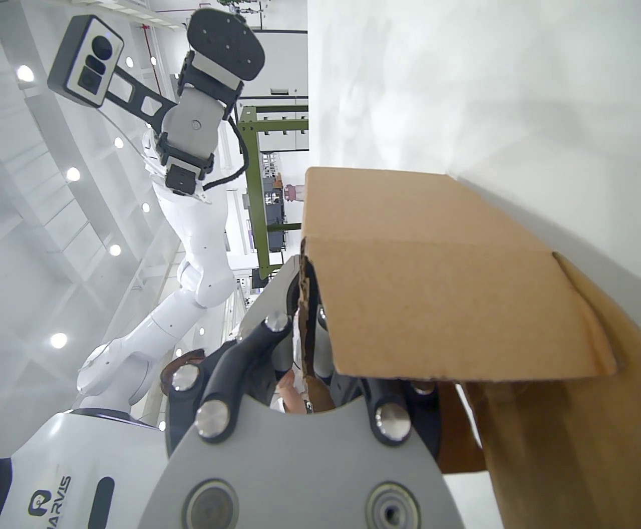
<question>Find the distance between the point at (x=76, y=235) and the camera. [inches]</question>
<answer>Approximately 148.3 inches.</answer>
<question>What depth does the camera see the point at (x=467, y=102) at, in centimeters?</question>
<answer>Its depth is about 11.5 centimeters.</answer>
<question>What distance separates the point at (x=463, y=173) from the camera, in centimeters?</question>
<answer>It's 12.4 centimeters away.</answer>
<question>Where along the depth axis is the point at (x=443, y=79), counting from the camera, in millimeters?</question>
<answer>Maybe 128 millimeters.</answer>
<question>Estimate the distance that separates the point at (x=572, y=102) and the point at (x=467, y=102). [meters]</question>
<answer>Looks like 0.051 meters.</answer>
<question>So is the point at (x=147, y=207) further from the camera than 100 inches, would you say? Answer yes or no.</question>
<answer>Yes</answer>
